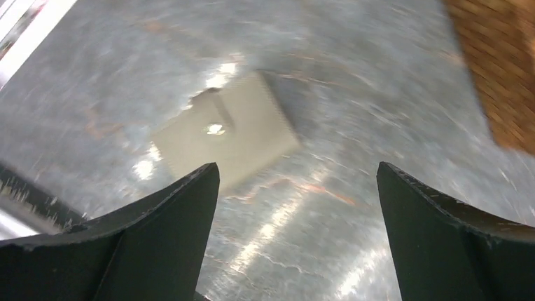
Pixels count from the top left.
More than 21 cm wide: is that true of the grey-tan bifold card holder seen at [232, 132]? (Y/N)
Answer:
N.
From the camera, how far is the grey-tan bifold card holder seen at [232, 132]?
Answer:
0.25 m from the camera.
